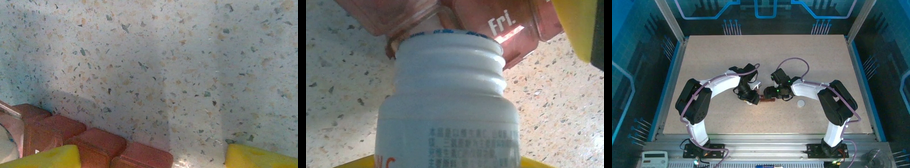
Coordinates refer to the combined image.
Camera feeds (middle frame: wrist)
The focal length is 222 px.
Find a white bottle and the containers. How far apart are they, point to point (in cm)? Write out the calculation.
White bottle: pixel (447, 134), depth: about 5.5 cm
Containers: pixel (493, 9), depth: about 8.4 cm
Gap across the image: about 4.5 cm
Depth gap = 8.4 - 5.5 = 2.9 cm
Straight-line distance = sqrt(gap across the image^2 + depth gap^2) = sqrt(4.5^2 + 2.9^2) = 5.4 cm
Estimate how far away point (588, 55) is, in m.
0.070
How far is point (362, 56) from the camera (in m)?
0.099
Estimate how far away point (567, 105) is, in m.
0.151
